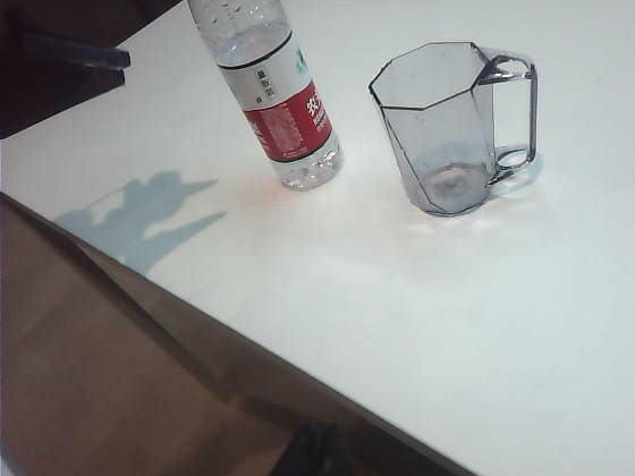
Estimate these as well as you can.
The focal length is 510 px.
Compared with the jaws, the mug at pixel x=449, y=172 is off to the right.
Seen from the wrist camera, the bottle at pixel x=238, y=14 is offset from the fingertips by 8.7 centimeters left.
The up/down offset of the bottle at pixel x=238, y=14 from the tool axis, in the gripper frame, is 3.1 centimeters up.
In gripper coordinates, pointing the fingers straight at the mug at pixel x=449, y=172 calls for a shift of 5.9 centimeters right and 6.3 centimeters down.
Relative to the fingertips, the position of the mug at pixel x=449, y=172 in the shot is higher.
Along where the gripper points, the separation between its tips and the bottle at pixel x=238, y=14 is 32.2 centimeters.
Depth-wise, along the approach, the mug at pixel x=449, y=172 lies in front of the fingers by 27.2 centimeters.
